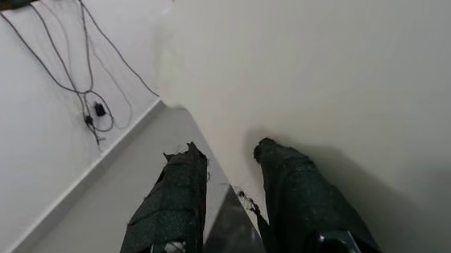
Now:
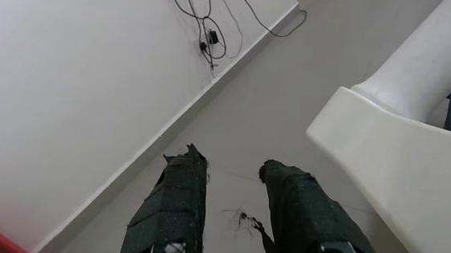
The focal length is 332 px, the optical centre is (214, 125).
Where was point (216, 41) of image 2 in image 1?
[102, 113]
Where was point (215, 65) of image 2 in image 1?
[102, 139]
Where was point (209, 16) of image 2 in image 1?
[92, 90]
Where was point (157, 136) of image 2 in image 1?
[34, 227]
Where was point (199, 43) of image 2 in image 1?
[83, 117]
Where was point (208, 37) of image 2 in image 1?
[93, 110]
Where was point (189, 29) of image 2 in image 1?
[71, 103]
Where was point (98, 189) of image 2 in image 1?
out of view
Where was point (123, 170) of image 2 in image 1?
out of view
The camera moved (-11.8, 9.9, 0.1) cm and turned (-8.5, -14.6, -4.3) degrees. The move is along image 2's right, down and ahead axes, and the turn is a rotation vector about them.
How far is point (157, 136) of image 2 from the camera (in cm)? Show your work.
In image 1: (34, 227)
Lens distortion: small
Corrected for the turn = (34, 227) rotated by (8.5, 14.6, 4.3) degrees = (131, 159)
Shift in x = 131 - 157 = -26 px
Pixels from centre = 131 - 214 = -83 px
Depth = (focal length * move right - pixels from centre * move ahead) / shift = (332 * (-11.8) - (-83) * 0.1) / (-26) = (-3917.6 - (-8.3)) / (-26) = -3909.3 / (-26) = 150.4 cm
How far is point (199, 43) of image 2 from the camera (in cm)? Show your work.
In image 1: (83, 117)
Lens distortion: small
Corrected for the turn = (83, 117) rotated by (8.5, 14.6, 4.3) degrees = (175, 63)
Shift in x = 175 - 199 = -24 px
Pixels from centre = 175 - 214 = -39 px
Depth = (focal length * move right - pixels from centre * move ahead) / shift = (332 * (-11.8) - (-39) * 0.1) / (-24) = (-3917.6 - (-3.9)) / (-24) = -3913.7 / (-24) = 163.1 cm
